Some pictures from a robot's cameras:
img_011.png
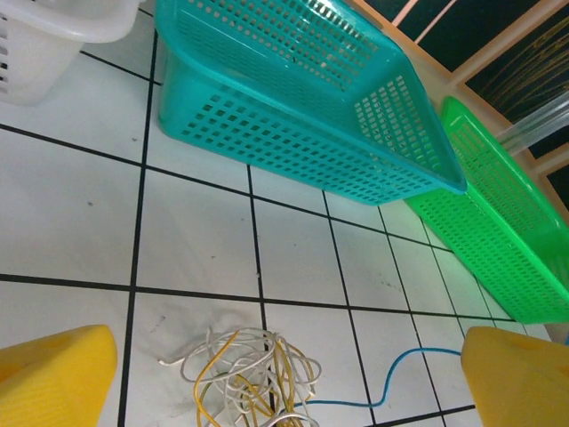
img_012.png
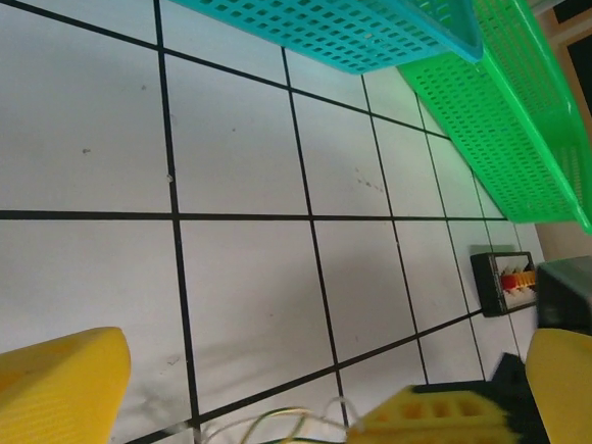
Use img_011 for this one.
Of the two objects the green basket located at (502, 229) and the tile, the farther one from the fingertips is the green basket.
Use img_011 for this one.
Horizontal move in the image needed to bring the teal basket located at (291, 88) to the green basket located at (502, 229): right.
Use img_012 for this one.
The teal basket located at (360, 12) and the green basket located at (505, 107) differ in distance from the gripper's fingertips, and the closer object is the teal basket.
